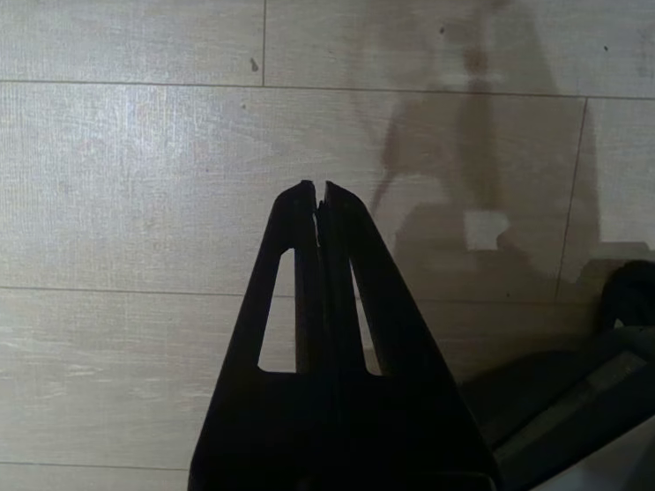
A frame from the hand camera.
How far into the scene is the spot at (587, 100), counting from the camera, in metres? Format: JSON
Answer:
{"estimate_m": 0.527}
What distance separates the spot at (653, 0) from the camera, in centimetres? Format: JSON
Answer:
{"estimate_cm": 50.8}
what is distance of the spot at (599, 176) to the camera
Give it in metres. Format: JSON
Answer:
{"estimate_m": 0.547}
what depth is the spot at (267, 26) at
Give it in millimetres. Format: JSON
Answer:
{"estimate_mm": 486}
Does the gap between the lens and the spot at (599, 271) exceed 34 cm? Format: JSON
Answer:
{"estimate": true}
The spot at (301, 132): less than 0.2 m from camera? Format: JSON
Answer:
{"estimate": false}
